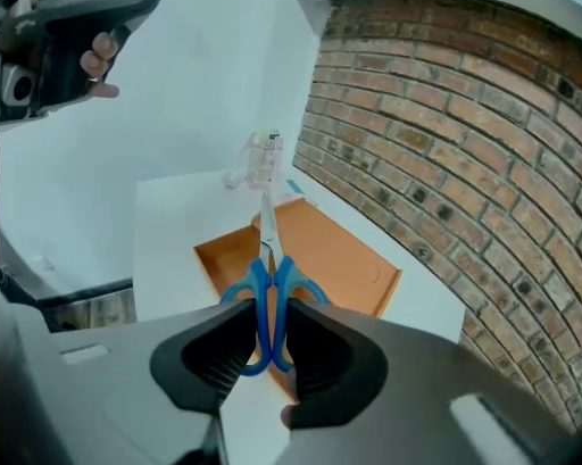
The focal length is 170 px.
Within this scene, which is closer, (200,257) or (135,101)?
(200,257)

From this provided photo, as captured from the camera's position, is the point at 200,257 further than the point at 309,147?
No

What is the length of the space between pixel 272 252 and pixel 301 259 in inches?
5.26

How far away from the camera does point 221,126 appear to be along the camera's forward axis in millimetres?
479

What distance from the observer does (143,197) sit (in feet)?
1.15

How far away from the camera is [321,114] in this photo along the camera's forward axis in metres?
0.54

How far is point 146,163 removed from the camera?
1.312 ft

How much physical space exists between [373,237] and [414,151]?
0.841ft

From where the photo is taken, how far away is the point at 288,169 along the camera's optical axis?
678mm

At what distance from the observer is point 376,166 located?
0.46 metres

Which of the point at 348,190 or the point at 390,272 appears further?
the point at 348,190

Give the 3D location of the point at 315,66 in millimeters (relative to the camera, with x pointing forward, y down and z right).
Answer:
(471, -615, 105)

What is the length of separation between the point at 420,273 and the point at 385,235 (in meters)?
0.15

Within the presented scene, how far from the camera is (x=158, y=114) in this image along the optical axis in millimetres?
352

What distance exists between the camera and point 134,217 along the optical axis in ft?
0.97

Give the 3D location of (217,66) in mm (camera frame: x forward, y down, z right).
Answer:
(344, -492, -211)

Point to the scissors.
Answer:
(269, 290)

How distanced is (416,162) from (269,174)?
40.2 centimetres
